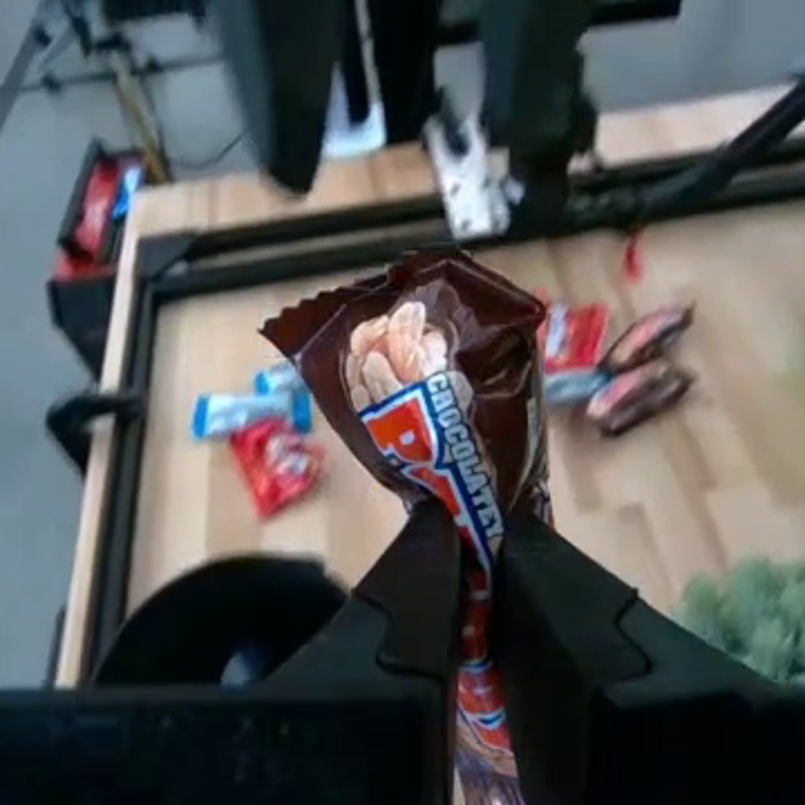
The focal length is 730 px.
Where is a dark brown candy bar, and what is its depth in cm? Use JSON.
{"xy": [642, 390], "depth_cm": 53.8}
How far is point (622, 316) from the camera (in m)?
0.612
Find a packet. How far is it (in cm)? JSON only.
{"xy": [410, 345], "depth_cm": 9.9}
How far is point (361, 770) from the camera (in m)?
0.036
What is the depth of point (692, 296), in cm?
61.8
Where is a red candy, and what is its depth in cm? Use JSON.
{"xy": [280, 461], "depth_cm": 53.5}
